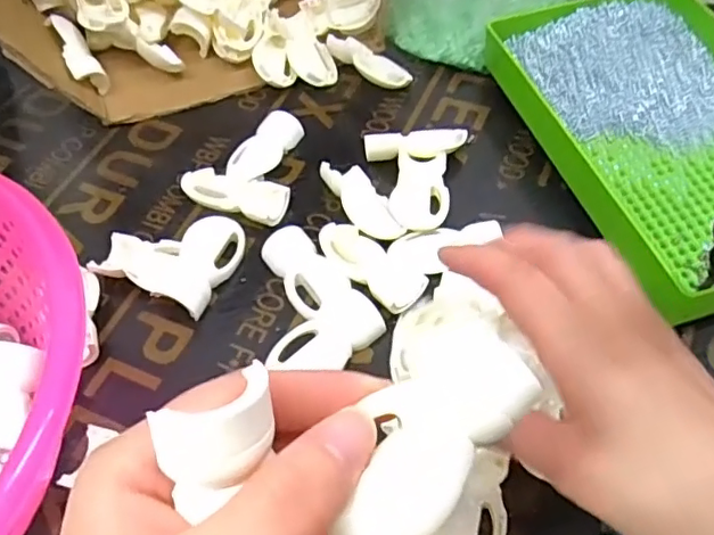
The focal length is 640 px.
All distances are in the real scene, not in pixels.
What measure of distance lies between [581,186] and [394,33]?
0.666ft

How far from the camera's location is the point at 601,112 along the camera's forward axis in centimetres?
41.9

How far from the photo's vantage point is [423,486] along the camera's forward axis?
15.4 cm

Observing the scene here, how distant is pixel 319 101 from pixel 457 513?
30.1cm

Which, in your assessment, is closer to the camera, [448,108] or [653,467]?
[653,467]

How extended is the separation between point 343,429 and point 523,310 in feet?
0.35

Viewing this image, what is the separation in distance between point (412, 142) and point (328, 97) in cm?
8.5

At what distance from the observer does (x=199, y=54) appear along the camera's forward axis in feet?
1.60

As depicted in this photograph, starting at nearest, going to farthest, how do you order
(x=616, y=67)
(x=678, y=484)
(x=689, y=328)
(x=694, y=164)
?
1. (x=678, y=484)
2. (x=689, y=328)
3. (x=694, y=164)
4. (x=616, y=67)

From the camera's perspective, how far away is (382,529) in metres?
0.15

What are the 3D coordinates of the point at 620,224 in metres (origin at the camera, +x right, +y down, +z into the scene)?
(0.140, -0.023, 0.346)

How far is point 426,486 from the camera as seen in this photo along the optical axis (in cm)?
15.4

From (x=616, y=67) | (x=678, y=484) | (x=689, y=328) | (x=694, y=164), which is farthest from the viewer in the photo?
(x=616, y=67)

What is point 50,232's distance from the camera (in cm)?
28.3

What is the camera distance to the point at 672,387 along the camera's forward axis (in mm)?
212

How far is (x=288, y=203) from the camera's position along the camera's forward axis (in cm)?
40.4

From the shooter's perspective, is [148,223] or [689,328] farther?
[148,223]

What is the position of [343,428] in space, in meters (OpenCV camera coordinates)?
(-0.003, 0.038, 0.152)

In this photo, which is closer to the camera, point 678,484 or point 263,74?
point 678,484

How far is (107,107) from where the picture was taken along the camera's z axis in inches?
18.10

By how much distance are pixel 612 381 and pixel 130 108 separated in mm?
386

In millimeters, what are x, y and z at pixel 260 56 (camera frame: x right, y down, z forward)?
(-70, -153, 467)

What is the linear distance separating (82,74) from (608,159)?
1.167 feet
